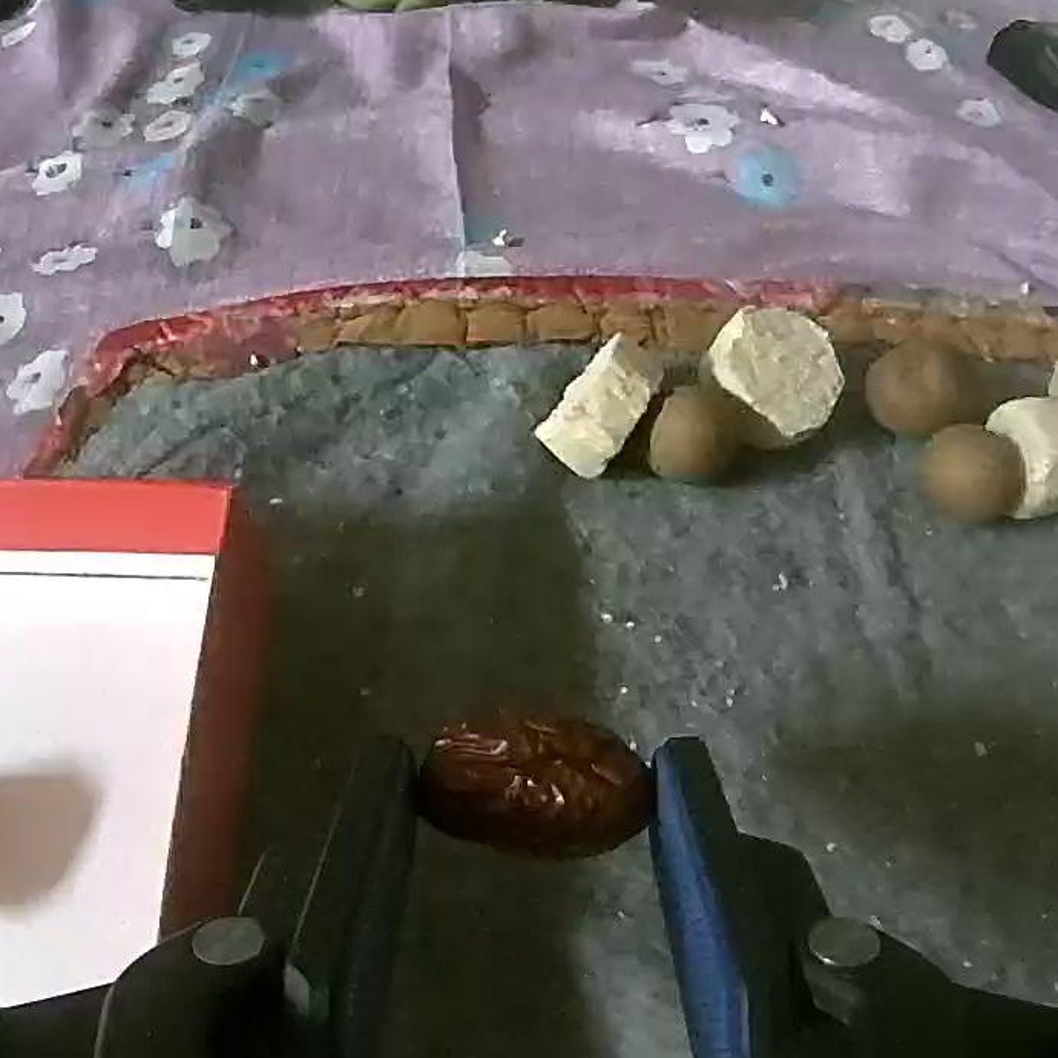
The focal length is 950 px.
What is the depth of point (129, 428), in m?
0.203
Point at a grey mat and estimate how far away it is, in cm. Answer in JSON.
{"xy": [925, 847], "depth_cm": 16.0}
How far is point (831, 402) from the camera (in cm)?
19.9
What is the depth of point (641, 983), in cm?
14.4
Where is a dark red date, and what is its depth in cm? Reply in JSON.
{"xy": [537, 801], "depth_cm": 11.4}
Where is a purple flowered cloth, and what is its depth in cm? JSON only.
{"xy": [388, 157], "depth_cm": 27.5}
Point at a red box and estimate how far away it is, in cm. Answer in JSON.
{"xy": [220, 647], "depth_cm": 14.6}
